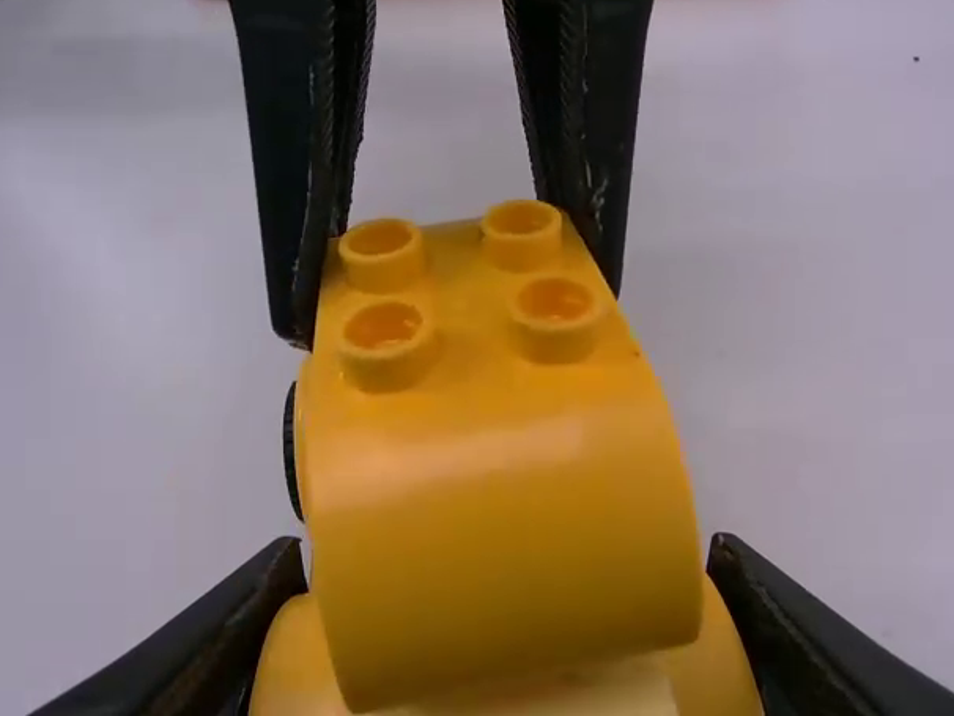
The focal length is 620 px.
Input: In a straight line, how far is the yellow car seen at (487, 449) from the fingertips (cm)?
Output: 4.6 cm
